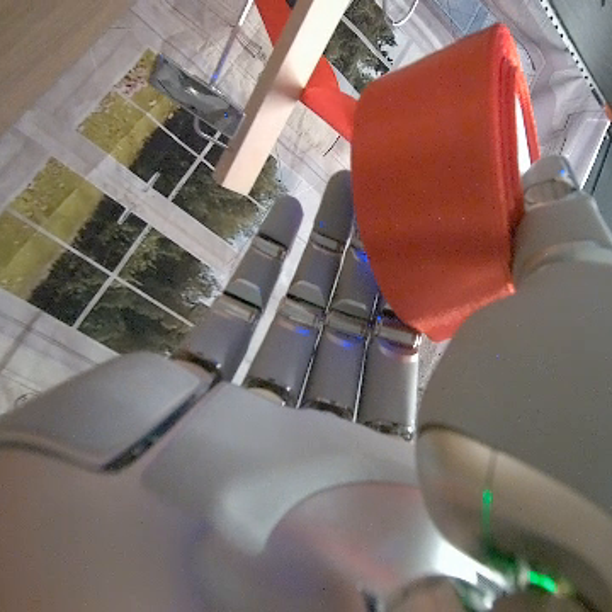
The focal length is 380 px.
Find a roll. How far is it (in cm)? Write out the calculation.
Position in the image: (442, 189)
Opposite edges: (355, 200), (523, 173)
Size in pixels = sqrt((523 - 355)^2 + (200 - 173)^2) = 170 px
Real size: about 4.3 cm
Depth = focal length * real size / size in pixels = 380 * 4.3 / 170 = 9.6 cm
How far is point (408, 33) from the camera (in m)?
0.721
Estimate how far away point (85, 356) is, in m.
0.476
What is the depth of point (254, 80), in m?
0.588
